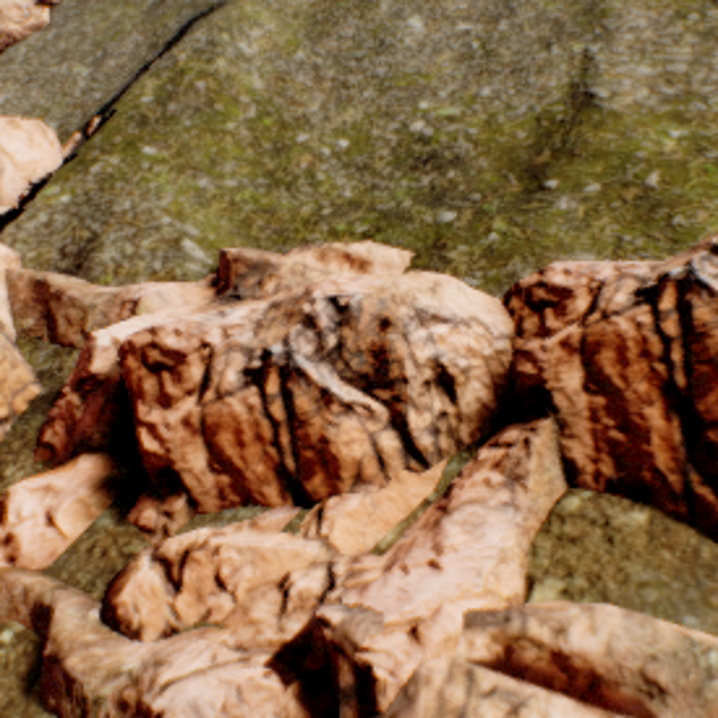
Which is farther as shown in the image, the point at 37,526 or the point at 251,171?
the point at 251,171

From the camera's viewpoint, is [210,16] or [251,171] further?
[210,16]

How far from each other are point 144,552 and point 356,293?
45.1ft

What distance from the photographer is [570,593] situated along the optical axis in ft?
89.9

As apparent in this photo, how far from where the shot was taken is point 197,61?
229ft

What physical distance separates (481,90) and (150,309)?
32752mm

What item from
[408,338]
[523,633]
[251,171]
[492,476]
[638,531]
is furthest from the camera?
[251,171]

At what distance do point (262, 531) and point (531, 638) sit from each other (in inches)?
510

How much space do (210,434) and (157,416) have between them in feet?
9.75

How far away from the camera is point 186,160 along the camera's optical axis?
200 feet

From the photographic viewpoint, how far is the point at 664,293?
31.7 metres

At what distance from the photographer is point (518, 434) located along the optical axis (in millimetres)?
32805

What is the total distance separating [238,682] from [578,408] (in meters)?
15.8

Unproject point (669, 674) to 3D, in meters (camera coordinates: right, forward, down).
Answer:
(8.21, 22.71, 8.33)

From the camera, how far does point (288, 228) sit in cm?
5546

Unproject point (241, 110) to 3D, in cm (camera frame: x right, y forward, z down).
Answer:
(-946, 6579, -1992)

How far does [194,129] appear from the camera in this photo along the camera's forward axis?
64.0 m

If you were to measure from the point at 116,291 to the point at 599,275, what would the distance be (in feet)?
92.4

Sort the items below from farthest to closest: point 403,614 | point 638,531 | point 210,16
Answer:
point 210,16 > point 638,531 > point 403,614

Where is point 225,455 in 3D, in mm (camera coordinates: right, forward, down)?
(-5628, 35016, 3975)

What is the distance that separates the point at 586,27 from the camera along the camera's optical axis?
219 feet

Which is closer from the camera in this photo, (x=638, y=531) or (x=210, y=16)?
(x=638, y=531)

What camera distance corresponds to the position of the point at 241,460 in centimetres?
3479
